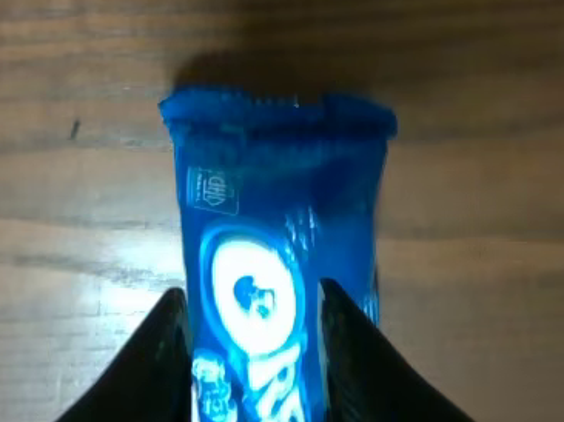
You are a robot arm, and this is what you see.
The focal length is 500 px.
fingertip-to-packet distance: 0.038m
